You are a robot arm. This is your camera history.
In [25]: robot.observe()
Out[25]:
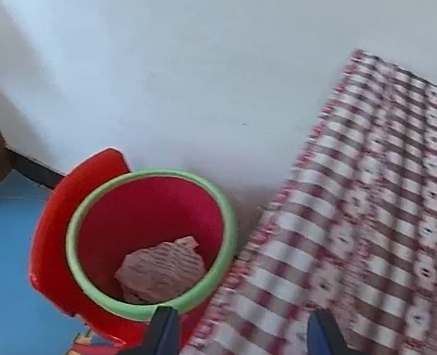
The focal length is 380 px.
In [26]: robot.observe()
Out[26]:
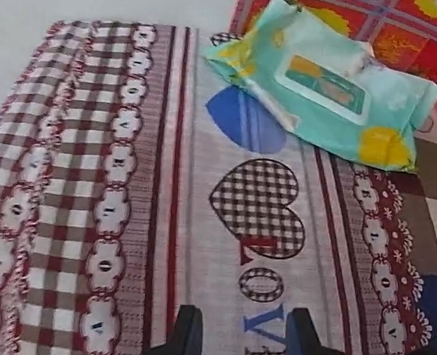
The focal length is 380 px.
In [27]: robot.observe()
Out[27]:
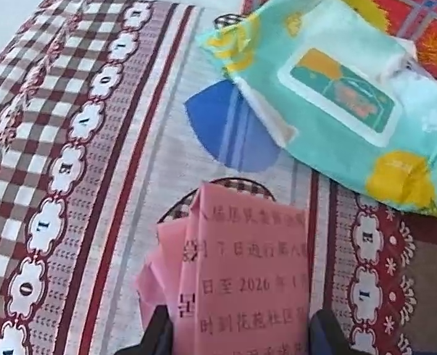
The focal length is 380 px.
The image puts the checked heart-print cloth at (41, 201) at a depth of 21.9 cm.
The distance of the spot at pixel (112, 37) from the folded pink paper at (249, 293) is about 25.9 cm.
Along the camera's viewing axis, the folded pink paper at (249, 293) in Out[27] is 11.0 cm out.
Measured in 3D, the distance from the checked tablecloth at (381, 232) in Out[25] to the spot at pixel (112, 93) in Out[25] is 56.1 cm.
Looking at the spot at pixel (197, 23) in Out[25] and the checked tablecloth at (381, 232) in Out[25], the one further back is the spot at pixel (197, 23) in Out[25].
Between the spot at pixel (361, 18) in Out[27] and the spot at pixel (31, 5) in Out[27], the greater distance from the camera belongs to the spot at pixel (31, 5) in Out[27].
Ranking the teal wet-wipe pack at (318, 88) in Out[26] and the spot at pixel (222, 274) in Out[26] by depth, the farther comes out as the teal wet-wipe pack at (318, 88) in Out[26].
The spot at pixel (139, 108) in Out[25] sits 67.8 cm from the camera.
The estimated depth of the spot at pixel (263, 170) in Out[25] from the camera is 66.5 cm.
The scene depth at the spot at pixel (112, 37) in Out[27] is 29.4 cm.
